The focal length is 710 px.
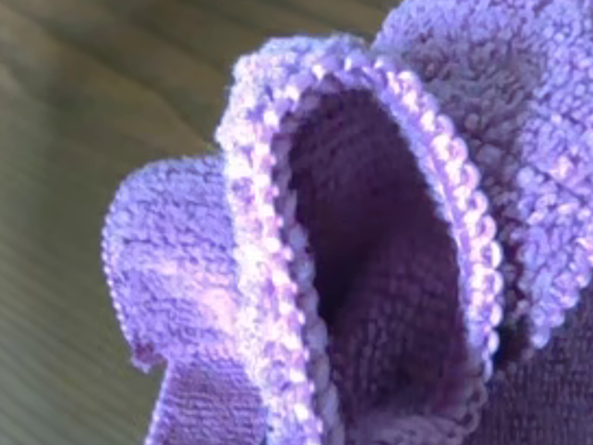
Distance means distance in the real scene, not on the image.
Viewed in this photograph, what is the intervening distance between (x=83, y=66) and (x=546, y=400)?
17.2cm

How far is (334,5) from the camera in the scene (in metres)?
0.190

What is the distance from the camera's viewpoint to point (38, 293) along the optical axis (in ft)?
0.680

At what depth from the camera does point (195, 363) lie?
0.471ft

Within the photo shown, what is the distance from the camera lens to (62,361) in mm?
198

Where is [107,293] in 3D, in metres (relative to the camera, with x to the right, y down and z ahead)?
(-0.051, 0.019, 0.197)

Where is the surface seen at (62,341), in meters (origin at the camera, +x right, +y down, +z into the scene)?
(-0.063, 0.032, 0.200)

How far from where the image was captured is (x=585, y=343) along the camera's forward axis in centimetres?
11.0

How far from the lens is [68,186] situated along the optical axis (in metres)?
0.212

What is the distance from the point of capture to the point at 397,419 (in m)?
0.082

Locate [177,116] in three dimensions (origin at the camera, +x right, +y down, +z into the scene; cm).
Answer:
(-3.3, -3.0, 20.3)

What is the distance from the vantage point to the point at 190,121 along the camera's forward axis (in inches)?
7.88

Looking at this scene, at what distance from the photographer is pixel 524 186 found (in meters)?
0.088
